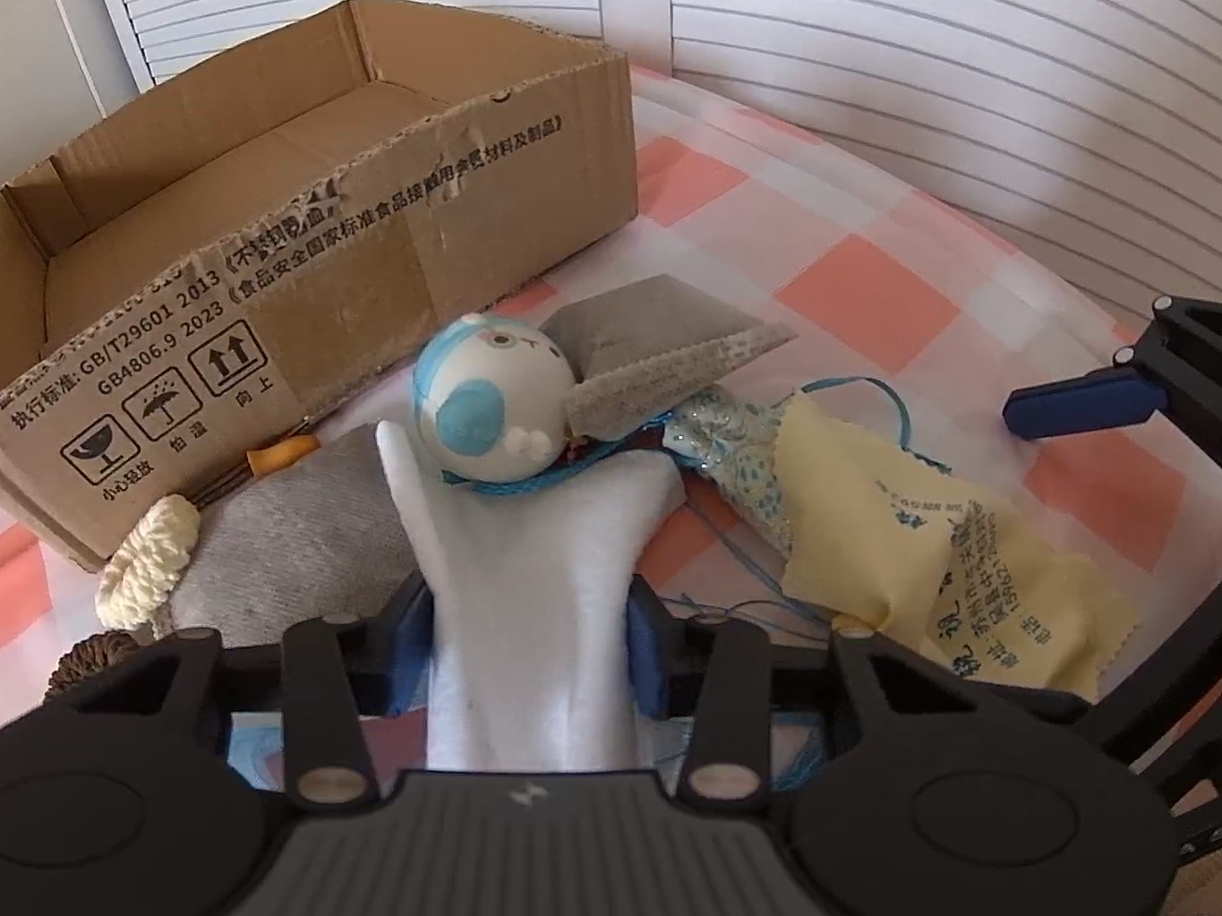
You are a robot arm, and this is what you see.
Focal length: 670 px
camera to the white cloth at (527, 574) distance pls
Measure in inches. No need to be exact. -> Approximately 6in
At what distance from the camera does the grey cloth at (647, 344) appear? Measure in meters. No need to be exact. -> Approximately 0.18m
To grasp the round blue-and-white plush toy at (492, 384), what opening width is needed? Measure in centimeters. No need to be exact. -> Approximately 4cm
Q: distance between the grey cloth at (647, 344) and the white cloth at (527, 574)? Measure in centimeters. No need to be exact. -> Approximately 7cm
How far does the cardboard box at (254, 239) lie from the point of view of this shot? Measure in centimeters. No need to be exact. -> Approximately 17cm
